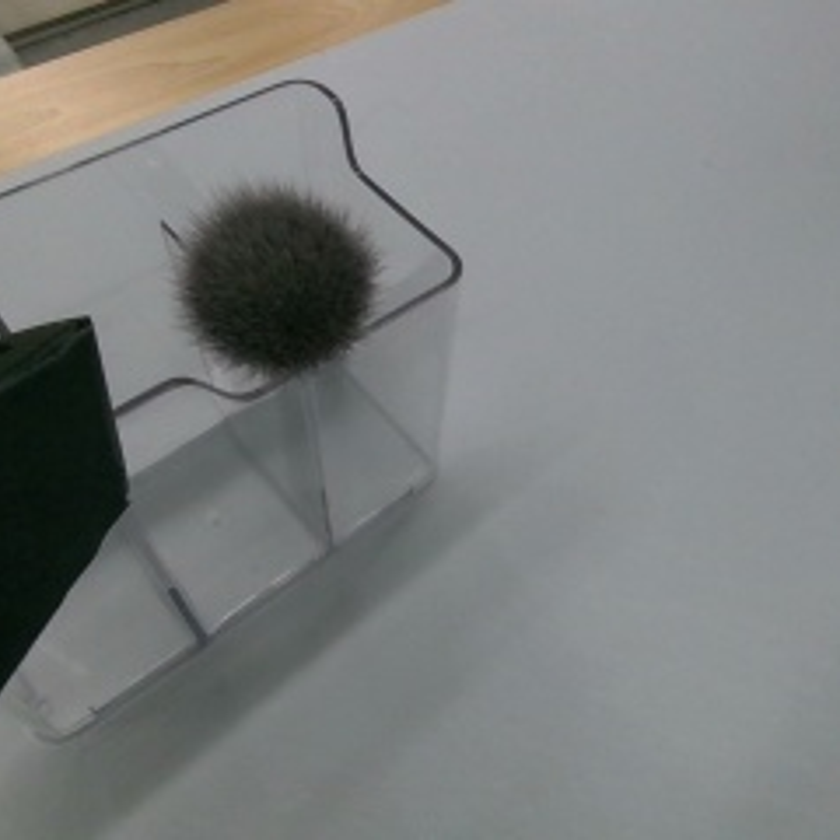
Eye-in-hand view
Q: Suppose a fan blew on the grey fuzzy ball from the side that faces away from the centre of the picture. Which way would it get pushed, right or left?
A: Right.
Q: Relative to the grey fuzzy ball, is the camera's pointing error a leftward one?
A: No.
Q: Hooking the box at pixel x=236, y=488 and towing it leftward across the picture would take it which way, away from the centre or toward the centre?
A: Away from the centre.
